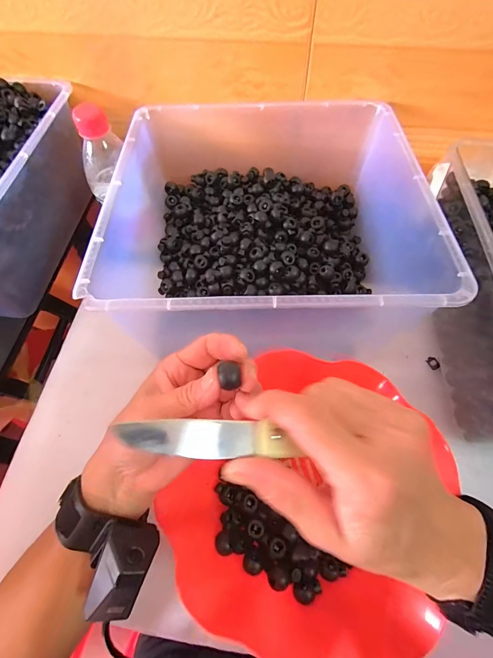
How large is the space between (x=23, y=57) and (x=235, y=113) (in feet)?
0.904

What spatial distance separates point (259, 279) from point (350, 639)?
314 millimetres

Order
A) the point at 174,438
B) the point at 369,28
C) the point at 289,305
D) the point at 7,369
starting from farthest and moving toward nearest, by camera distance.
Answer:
the point at 7,369 > the point at 369,28 > the point at 289,305 > the point at 174,438

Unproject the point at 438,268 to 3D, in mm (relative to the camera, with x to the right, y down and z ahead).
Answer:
(160, -50, 276)

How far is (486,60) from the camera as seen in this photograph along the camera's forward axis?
349 mm

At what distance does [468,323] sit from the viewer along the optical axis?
30.8 cm

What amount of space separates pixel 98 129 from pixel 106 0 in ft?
0.483

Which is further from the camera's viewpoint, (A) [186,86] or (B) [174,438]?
(A) [186,86]

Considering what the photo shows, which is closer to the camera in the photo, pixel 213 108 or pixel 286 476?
pixel 286 476

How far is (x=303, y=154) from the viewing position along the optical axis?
0.450 metres

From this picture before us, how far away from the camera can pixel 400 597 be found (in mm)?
259

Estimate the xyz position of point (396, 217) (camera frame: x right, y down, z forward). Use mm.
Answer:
(160, -118, 353)

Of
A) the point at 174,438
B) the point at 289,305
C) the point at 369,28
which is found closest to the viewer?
the point at 174,438

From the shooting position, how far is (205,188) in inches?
17.27

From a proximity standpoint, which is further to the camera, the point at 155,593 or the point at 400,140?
the point at 400,140

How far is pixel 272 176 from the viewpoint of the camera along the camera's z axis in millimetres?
430

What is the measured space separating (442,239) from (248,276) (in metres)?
0.187

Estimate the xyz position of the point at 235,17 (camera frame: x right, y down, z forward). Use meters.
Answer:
(-0.012, -0.327, 0.349)

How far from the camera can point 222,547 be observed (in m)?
0.267

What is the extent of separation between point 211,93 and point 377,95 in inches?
7.83

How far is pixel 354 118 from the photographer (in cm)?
40.6

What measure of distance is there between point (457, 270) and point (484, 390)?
0.109 meters

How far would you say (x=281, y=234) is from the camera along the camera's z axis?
1.333 feet
